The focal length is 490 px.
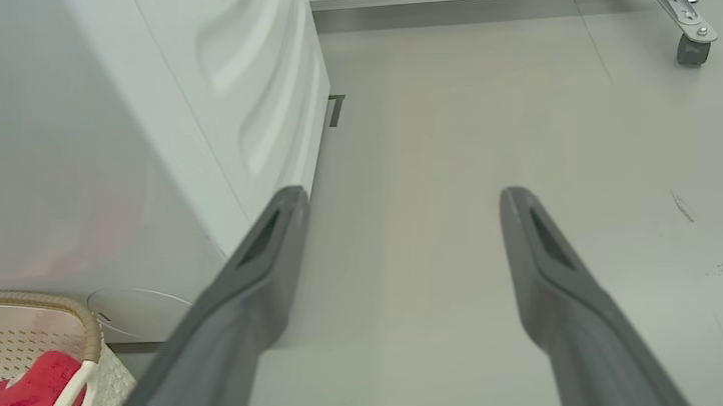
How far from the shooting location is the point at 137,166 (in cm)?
31.7

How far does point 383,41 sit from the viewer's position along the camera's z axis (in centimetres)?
91.9

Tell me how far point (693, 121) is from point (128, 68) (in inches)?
27.67

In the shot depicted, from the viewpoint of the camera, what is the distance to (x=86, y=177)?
0.326m

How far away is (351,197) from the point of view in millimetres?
662

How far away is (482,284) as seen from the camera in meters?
0.544

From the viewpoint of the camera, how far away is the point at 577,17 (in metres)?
0.872

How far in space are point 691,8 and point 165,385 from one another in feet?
3.077

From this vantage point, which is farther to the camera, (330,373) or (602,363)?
(330,373)

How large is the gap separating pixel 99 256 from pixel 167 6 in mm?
204

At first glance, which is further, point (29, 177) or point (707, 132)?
point (707, 132)

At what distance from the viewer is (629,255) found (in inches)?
21.20

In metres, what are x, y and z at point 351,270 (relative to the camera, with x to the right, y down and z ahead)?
(-0.014, 0.078, 0.583)

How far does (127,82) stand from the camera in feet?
0.912

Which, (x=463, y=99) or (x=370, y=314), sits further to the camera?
(x=463, y=99)

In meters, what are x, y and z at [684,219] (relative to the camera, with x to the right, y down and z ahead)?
(0.376, 0.019, 0.556)

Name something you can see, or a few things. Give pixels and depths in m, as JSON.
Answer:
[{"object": "castor", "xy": [689, 47], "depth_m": 0.710}]

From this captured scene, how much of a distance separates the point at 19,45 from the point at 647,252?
587 mm
